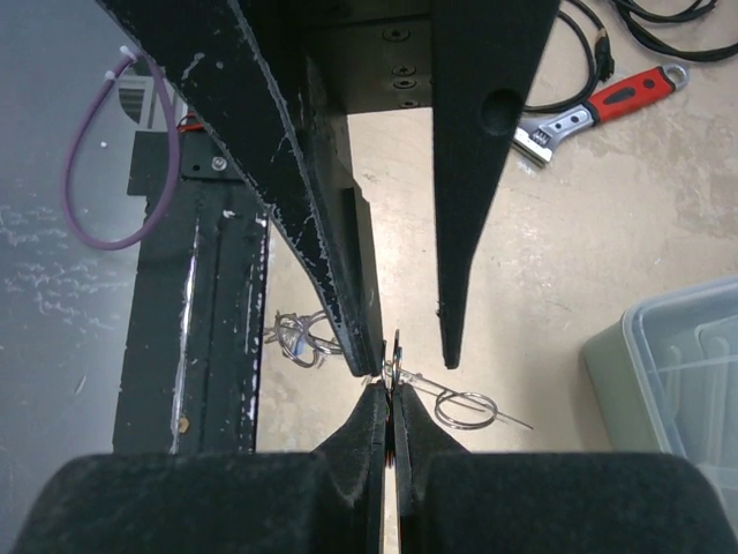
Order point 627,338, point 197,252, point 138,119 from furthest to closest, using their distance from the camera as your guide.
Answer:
point 138,119 → point 197,252 → point 627,338

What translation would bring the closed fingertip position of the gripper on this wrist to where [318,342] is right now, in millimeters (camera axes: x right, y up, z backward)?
(-51, -30, -300)

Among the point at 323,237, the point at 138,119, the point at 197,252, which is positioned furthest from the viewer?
the point at 138,119

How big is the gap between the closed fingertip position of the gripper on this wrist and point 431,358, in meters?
0.306

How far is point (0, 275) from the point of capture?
0.446 m

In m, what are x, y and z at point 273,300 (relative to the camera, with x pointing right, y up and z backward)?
(-0.085, -0.021, -0.456)

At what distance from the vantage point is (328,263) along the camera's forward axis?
4.74 inches

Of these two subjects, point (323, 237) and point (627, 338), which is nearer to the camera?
point (323, 237)

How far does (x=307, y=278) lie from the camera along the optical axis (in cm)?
46.3

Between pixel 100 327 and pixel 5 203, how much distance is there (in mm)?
148

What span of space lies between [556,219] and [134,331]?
15.84 inches

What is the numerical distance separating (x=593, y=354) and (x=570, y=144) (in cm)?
22.2

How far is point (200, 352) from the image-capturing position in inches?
17.18

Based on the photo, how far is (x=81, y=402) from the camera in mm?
421

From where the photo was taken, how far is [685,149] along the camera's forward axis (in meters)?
0.514

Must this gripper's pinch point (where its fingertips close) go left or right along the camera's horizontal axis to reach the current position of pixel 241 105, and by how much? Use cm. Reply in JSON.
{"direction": "left", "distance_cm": 3.0}

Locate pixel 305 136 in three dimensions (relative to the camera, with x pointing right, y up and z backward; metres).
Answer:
(-0.013, 0.028, -0.101)

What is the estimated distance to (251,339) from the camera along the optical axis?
443 millimetres

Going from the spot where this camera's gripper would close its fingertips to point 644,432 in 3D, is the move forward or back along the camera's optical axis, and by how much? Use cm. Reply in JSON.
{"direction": "forward", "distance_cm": 20.6}

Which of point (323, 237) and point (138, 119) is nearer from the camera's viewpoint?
point (323, 237)

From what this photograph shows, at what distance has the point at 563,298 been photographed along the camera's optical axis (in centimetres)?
46.5

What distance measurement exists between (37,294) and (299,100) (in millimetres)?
441

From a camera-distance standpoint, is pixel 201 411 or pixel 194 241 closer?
pixel 201 411

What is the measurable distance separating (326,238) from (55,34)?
1.799ft

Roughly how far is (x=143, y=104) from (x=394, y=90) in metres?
0.431

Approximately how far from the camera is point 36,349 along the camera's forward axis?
43.1 cm

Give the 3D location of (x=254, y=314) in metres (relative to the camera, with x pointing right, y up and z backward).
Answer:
(-0.101, -0.033, -0.449)
